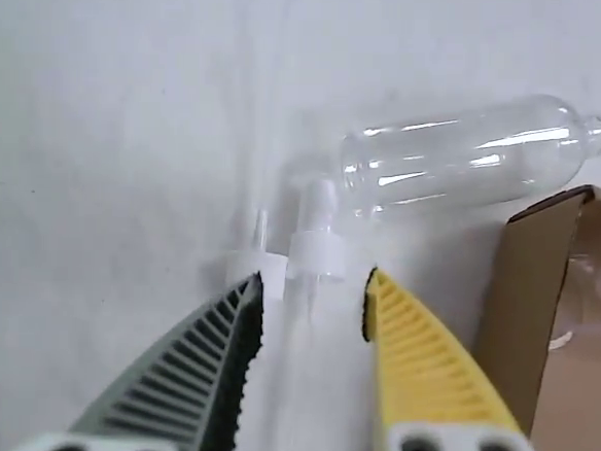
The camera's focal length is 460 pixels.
depth at the surface at (397, 396) (inches): 3.5
camera-to-surface at (164, 259) distance (inches): 7.2
proximity winner the surface at (155, 351) vs the surface at (144, 342): surface at (155, 351)
the surface at (180, 158) distance from lens (inches): 7.7
